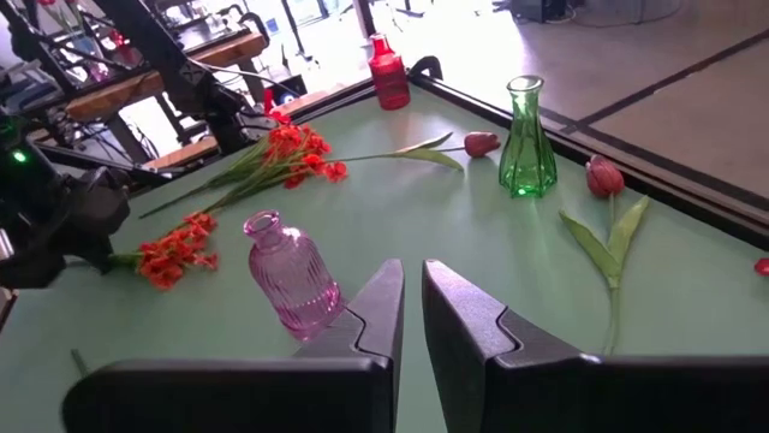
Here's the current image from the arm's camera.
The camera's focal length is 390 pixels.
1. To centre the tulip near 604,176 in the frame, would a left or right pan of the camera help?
right
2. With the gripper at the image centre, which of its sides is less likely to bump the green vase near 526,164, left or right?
left
